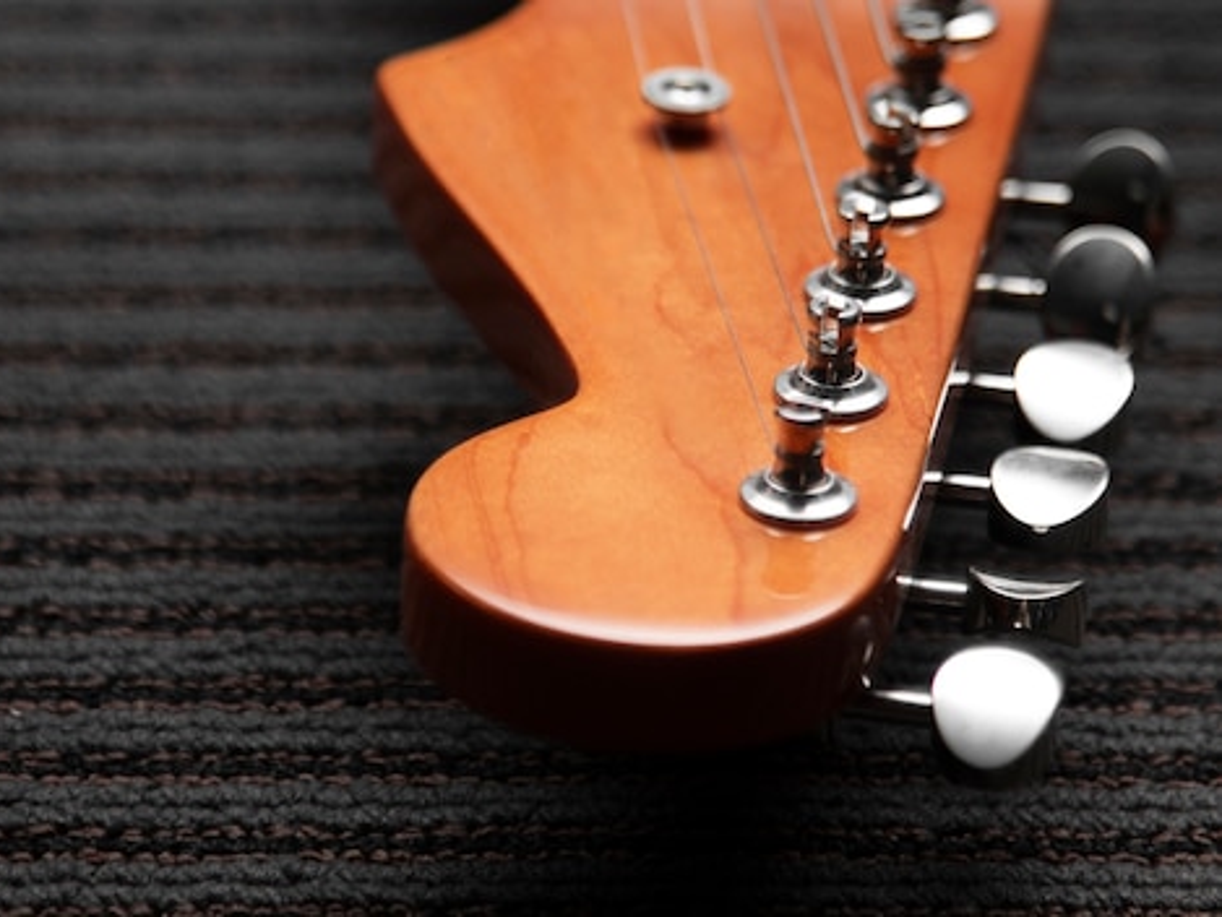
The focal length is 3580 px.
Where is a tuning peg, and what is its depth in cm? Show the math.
Pixel: (983, 715)
Opposite edges: (858, 699), (1053, 720)
Size in pixels = sqrt((1053 - 858)^2 + (720 - 699)^2) = 196 px
Actual size: about 2.9 cm
Distance from the camera = focal length * actual size / size in pixels = 3580 * 2.9 / 196 = 53.0 cm
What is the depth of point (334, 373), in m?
0.745
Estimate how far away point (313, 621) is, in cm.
66.0
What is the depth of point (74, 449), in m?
0.713
